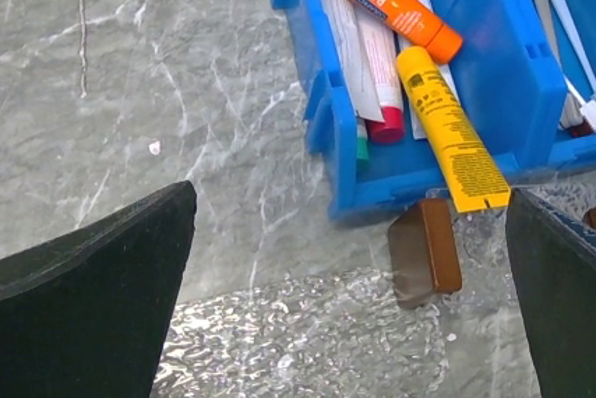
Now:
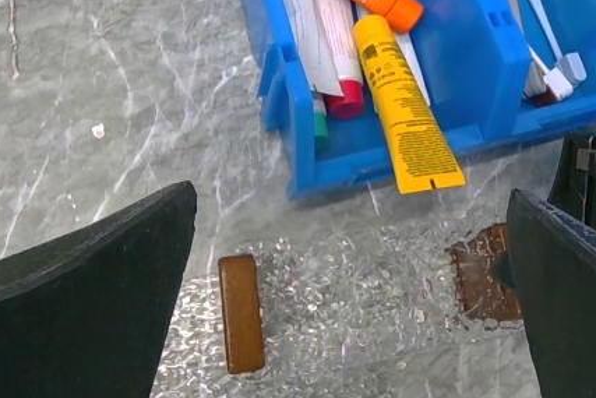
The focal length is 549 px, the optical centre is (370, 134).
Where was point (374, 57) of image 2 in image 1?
[421, 85]
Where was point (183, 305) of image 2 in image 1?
[226, 315]
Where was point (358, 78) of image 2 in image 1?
[398, 106]
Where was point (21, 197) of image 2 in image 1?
[83, 207]
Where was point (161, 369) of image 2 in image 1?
[202, 376]
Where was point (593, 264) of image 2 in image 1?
on the gripper
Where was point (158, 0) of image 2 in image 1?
[213, 29]
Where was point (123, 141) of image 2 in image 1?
[177, 158]
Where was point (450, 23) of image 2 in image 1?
[488, 54]
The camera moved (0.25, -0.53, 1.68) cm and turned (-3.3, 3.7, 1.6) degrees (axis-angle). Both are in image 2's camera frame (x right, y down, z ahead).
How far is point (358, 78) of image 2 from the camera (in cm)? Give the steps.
Match in image 1: (398, 106)
Lens distortion: small
With the camera's turn undone = (398, 106) rotated by (3.3, -3.7, -1.6) degrees = (361, 74)
Disparity in y = 74 - 78 = -4 px, too small to triangulate
Depth ≈ 41.1 cm
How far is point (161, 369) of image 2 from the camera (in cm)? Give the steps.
Match in image 1: (202, 376)
Lens distortion: small
With the camera's turn undone = (202, 376) rotated by (3.3, -3.7, -1.6) degrees = (173, 349)
Disparity in y = 349 - 369 = -20 px
Pixels from centre = 349 - 134 = 215 px
Depth = (focal length × move down - pixels from centre × move ahead) / disparity = (549 × (-0.53) - 215 × 1.68) / (-20) = (-290.97 - 361.2) / (-20) = -652.17 / (-20) = 32.6 cm
